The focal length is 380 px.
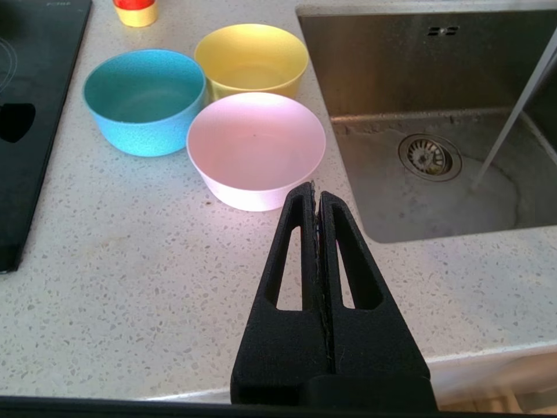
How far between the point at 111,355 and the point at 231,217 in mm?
145

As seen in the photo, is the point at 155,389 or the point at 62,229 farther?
the point at 62,229

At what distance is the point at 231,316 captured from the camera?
287mm

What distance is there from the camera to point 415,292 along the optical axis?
12.06 inches

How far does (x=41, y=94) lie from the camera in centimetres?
41.0

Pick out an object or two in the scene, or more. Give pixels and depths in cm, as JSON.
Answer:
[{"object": "pink bowl", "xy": [256, 148], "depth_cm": 37.3}]

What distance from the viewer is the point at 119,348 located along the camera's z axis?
0.883 feet

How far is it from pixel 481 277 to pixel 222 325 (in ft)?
0.72

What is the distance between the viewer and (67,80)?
42.5 centimetres

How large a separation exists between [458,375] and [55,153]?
1.427ft

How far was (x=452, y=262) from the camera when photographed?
1.064ft

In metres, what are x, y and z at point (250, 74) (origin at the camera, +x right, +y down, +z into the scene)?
(-0.035, -0.163, 0.454)

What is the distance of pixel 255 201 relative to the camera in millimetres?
313

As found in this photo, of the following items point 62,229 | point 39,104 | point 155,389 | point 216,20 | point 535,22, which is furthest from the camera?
point 535,22

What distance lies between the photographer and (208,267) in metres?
0.31

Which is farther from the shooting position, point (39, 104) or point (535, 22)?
point (535, 22)

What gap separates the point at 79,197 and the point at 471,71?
27.85 inches

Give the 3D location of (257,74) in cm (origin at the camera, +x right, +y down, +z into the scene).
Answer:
(-2.7, -16.3, 45.4)
